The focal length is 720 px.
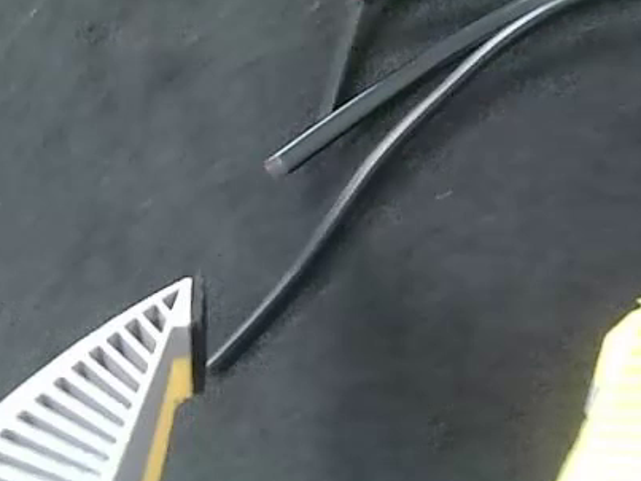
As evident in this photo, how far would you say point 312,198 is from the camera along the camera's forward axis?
0.164 m

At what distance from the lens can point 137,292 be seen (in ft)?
0.548

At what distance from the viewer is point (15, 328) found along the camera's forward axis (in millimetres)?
170

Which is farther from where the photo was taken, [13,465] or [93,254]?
[93,254]

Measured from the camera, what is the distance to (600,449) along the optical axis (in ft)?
0.315

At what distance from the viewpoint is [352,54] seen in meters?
0.168

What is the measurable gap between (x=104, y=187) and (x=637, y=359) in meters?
0.120

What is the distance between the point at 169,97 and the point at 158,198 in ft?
0.085

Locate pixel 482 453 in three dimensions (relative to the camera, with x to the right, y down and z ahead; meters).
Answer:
(0.031, 0.041, 0.148)

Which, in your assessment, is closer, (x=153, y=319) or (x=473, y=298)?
(x=153, y=319)

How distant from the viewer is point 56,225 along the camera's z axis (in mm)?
175

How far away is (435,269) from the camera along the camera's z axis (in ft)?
0.512

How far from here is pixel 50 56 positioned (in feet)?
0.607

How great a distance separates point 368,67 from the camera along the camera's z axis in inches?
6.61

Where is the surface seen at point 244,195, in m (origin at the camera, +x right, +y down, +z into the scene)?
(-0.018, -0.010, 0.167)

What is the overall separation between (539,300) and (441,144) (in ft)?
0.125

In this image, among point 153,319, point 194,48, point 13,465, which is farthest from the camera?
point 194,48

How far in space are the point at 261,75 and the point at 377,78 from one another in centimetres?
2.8

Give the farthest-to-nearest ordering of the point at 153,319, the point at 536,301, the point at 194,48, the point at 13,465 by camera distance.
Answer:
the point at 194,48, the point at 536,301, the point at 153,319, the point at 13,465

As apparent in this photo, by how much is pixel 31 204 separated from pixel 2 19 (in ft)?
0.183

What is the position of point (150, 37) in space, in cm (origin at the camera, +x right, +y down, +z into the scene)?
(-4.4, -5.2, 18.0)

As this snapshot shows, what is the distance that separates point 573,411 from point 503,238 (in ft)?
0.115

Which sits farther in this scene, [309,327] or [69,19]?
[69,19]
